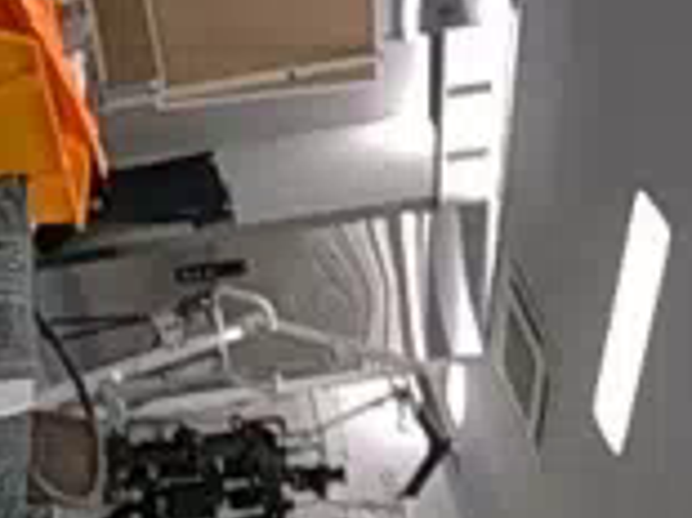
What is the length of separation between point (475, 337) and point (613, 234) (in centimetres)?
173.4

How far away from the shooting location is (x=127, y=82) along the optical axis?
374.6cm

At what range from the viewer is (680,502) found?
3.936 metres

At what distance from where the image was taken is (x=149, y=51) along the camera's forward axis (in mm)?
3692

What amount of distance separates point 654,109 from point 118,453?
2316mm

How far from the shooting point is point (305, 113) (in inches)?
201.78

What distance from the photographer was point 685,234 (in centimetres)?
372.7

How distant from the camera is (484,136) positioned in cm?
515.7

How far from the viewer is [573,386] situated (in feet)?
15.588

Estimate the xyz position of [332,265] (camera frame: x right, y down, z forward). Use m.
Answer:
(-0.094, 0.043, 5.452)

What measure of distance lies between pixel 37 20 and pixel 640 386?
3327 mm

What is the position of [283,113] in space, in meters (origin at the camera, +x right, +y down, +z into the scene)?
(-0.342, -0.740, 5.114)

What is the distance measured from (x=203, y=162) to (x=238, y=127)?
27.1 cm

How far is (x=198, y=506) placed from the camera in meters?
3.148

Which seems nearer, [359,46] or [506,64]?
[359,46]

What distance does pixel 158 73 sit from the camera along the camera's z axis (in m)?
3.749

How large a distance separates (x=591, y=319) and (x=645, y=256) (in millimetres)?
643

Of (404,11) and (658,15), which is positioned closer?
(658,15)

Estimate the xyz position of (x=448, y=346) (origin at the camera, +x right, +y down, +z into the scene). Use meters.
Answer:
(0.575, 0.521, 5.873)

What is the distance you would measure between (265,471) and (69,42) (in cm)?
180.4
